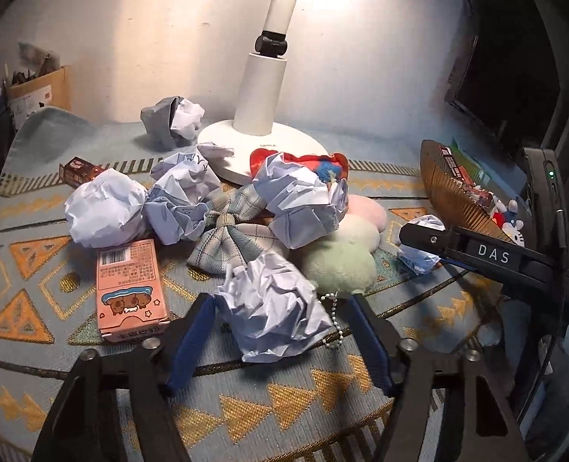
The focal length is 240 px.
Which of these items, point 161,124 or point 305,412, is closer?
point 305,412

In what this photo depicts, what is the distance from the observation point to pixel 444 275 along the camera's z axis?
8.19 inches

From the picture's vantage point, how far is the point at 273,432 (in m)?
0.089

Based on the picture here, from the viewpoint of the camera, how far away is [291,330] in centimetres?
10.2

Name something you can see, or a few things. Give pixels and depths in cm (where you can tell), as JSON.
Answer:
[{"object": "pink carton", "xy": [130, 286], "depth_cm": 10.6}, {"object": "crumpled white paper ball", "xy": [276, 315], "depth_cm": 10.0}, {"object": "cardboard box", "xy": [39, 90]}, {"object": "plaid bow", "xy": [234, 232], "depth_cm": 15.3}, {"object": "white desk lamp", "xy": [261, 132], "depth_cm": 27.5}, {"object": "dark monitor", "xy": [509, 67]}]

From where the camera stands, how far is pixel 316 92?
1.116 feet

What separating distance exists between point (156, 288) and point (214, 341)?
0.044 metres

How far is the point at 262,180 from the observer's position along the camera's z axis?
150 millimetres

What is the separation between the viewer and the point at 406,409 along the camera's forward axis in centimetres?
4.3

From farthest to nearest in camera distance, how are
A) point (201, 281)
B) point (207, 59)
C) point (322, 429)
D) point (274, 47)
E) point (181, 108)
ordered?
1. point (207, 59)
2. point (181, 108)
3. point (274, 47)
4. point (201, 281)
5. point (322, 429)

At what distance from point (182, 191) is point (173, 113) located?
0.487 ft

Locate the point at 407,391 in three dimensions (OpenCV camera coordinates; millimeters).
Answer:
(36, 46, 50)

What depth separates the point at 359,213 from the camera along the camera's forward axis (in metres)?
0.194

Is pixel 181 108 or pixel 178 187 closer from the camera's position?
pixel 178 187

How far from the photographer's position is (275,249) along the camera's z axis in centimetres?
15.0

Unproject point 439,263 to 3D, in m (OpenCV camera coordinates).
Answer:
(0.172, 0.035, 0.220)

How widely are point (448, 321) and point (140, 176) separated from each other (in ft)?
1.057

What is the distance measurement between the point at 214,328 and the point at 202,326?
0.035 meters
